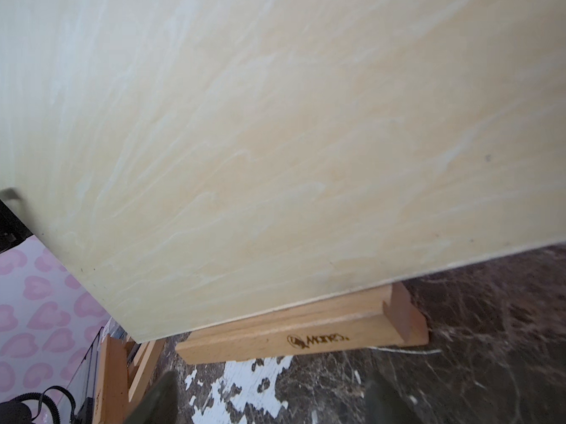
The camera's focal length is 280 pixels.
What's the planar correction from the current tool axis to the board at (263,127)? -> 0.3 in left and 2.3 in up.
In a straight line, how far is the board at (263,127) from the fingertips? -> Approximately 3.1 in.
